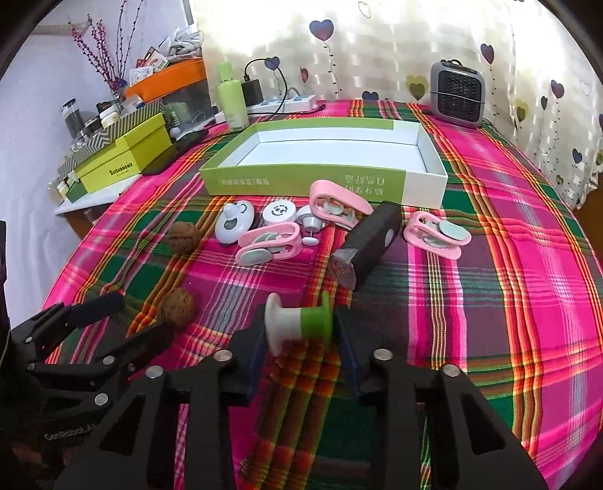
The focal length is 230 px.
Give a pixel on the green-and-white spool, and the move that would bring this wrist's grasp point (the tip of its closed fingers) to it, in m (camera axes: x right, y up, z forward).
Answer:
(300, 328), offset (-0.001, 0.000, -0.022)

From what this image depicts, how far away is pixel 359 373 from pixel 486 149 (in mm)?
400

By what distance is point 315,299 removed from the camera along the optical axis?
0.142 metres

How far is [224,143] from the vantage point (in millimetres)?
374

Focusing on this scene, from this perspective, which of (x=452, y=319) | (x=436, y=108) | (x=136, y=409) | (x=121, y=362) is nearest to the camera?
(x=136, y=409)

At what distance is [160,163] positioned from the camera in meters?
0.358

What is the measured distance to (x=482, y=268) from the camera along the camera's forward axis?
0.434 ft

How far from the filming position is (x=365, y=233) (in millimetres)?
139

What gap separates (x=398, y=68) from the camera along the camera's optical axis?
0.422 metres

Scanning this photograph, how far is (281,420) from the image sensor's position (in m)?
0.095

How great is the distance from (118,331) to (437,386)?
0.713 feet

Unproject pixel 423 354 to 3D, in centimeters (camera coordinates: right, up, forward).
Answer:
(6.8, -5.6, 10.6)

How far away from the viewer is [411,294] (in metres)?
0.133

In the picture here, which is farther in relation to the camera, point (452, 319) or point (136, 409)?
point (452, 319)

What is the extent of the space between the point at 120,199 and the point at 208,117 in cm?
43.2

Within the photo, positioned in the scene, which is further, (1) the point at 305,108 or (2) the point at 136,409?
(1) the point at 305,108

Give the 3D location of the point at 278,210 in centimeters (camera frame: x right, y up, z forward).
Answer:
(-1.7, 3.3, 17.8)

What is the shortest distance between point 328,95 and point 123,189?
0.556m
